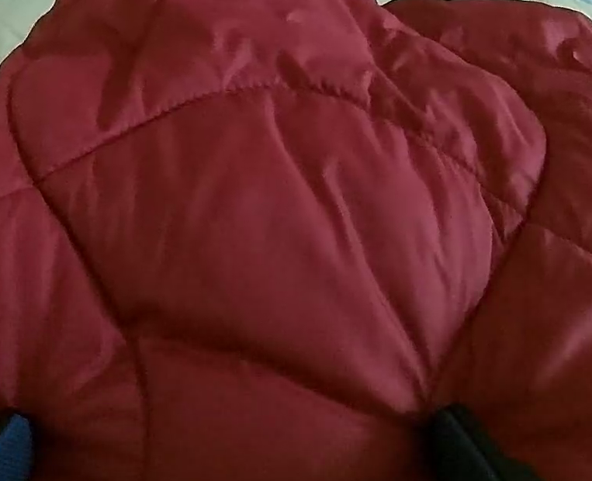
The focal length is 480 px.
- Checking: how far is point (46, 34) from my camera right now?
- 16.7 cm
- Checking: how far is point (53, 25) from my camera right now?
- 16.9 cm
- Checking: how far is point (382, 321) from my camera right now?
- 12.4 cm
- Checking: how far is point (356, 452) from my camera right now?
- 10.7 cm
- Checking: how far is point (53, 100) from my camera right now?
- 14.2 cm
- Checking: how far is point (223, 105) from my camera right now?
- 14.7 cm
